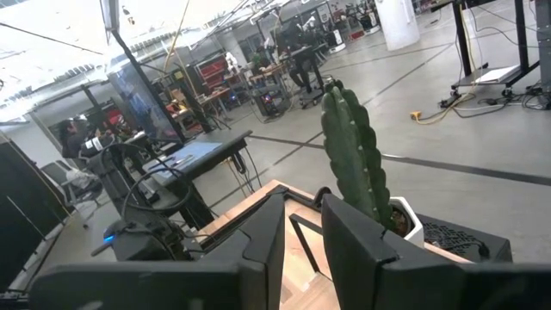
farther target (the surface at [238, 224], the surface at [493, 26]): surface at [493, 26]
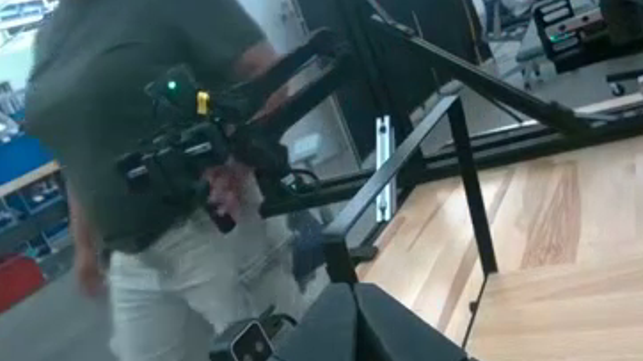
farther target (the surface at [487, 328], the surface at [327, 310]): surface at [487, 328]
